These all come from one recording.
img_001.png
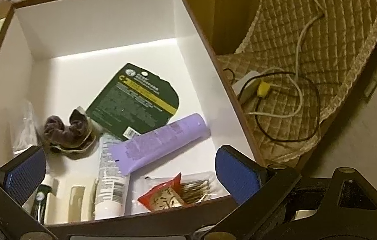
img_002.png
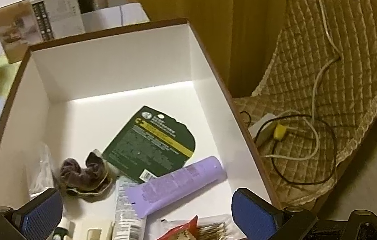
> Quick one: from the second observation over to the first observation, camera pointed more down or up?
Down
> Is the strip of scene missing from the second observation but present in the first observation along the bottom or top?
Bottom
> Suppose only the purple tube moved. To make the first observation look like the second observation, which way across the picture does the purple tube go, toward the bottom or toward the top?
Toward the bottom
